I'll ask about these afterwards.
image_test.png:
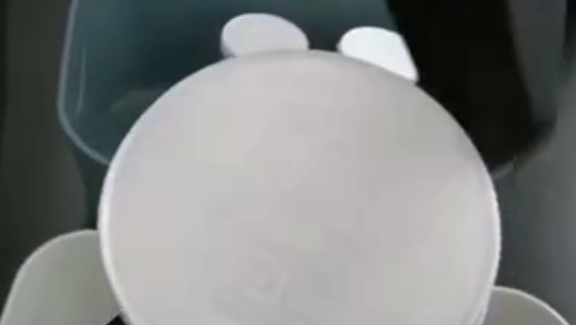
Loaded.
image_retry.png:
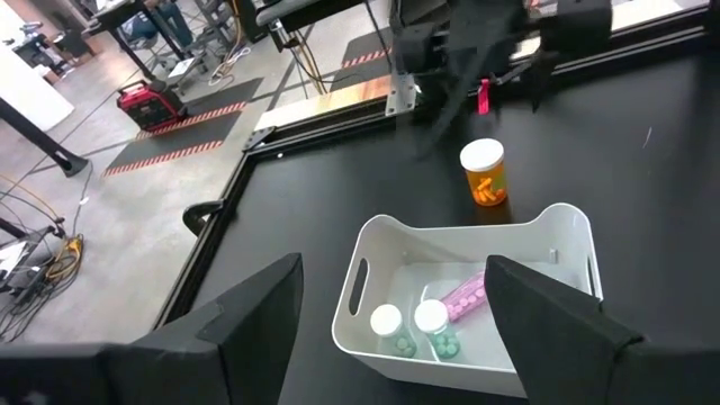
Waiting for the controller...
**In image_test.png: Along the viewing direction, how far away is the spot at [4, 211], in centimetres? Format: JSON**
{"result_cm": 29.0}

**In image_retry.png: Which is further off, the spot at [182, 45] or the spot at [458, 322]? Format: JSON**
{"result": "spot at [182, 45]"}

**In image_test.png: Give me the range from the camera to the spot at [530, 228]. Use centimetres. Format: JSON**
{"result_cm": 35.3}

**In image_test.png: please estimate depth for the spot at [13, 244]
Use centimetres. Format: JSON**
{"result_cm": 27.8}

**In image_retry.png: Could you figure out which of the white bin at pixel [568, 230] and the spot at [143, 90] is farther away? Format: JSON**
{"result": "spot at [143, 90]"}

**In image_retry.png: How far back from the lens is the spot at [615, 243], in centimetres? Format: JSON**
{"result_cm": 33.4}

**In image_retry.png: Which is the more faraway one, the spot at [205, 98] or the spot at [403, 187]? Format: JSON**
{"result": "spot at [205, 98]"}

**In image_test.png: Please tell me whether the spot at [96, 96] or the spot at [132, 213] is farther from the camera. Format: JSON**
{"result": "spot at [96, 96]"}

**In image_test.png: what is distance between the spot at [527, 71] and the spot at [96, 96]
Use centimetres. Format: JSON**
{"result_cm": 28.5}

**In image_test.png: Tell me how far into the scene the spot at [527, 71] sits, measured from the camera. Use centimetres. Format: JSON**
{"result_cm": 6.9}

